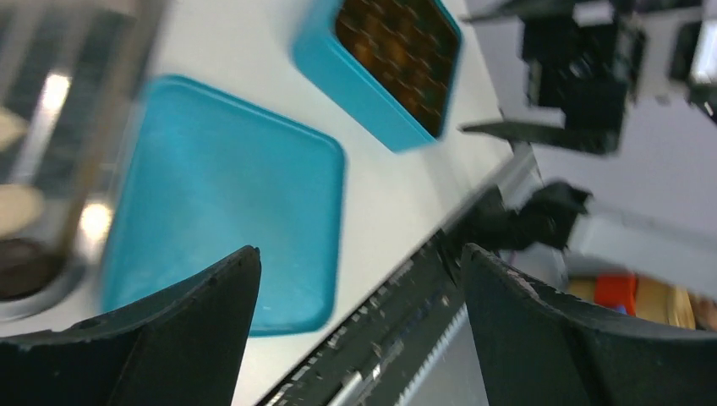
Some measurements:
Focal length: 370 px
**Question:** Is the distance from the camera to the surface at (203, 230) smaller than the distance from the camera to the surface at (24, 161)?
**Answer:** no

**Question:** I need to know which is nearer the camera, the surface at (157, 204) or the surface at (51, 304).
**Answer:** Checking the surface at (157, 204) against the surface at (51, 304), the one with less depth is the surface at (51, 304).

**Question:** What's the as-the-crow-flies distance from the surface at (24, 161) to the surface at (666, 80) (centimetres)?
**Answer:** The segment joining the surface at (24, 161) and the surface at (666, 80) has a length of 43.6 cm.

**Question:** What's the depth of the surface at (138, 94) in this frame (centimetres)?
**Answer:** As far as I can tell, the surface at (138, 94) is 25.3 cm from the camera.

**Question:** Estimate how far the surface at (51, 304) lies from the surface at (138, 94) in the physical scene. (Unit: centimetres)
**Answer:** The surface at (51, 304) lies at a distance from the surface at (138, 94) of about 14.3 cm.

